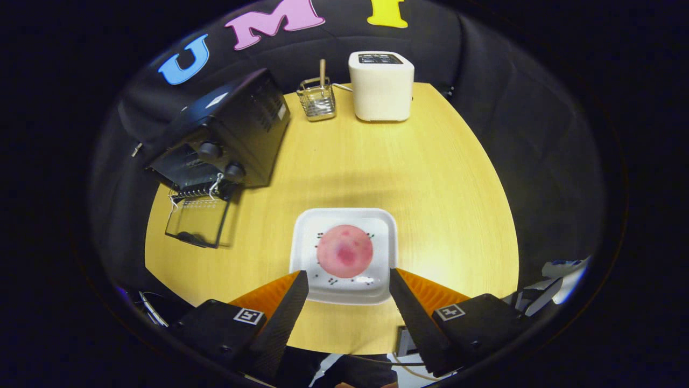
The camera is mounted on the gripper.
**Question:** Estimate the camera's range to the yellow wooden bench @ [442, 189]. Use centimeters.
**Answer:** 26.8

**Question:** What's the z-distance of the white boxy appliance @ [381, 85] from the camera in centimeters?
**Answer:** 25.9

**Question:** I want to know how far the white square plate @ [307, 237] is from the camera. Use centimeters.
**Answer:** 26.7

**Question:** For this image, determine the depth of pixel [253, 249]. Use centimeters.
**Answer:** 27.2

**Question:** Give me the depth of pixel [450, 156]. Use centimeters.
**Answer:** 29.4

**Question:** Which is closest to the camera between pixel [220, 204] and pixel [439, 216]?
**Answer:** pixel [439, 216]

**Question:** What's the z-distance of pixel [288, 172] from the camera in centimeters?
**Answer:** 32.7

